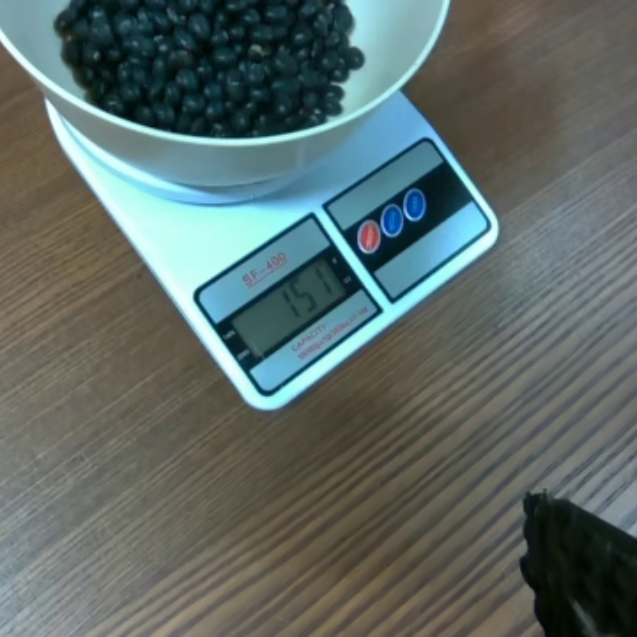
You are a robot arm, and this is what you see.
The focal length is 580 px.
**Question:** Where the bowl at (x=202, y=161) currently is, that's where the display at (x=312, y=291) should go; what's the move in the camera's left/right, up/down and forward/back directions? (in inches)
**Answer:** Left: 1.6 in, up: 1.5 in, back: 2.7 in.

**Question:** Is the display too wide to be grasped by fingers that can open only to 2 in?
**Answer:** No.

